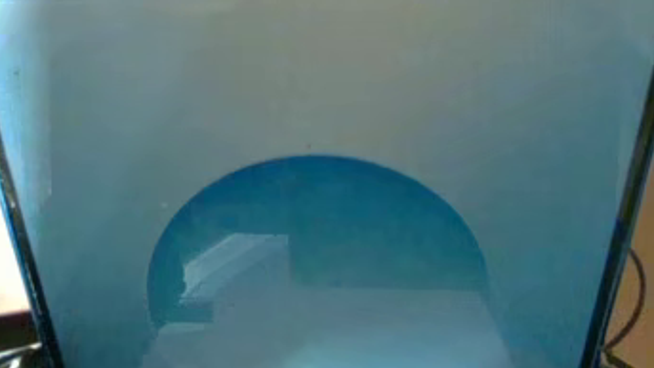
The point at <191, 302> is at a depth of 8 cm.
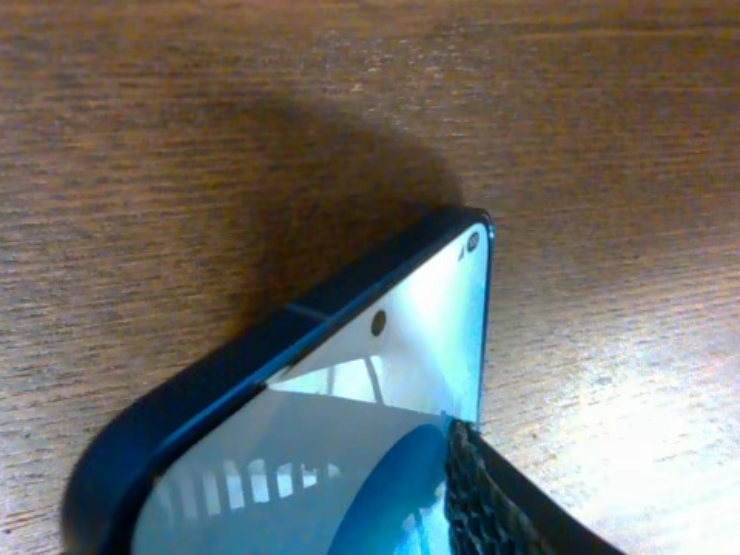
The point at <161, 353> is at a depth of 8 cm.
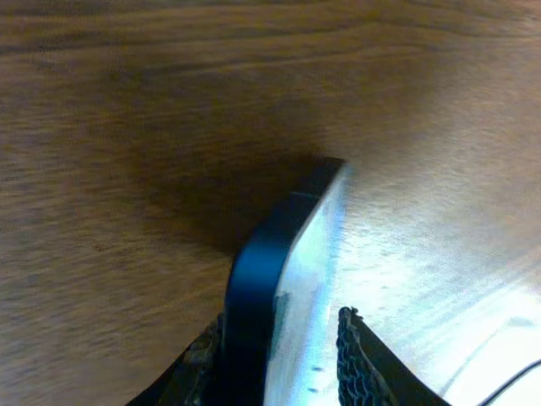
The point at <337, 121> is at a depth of 12 cm.
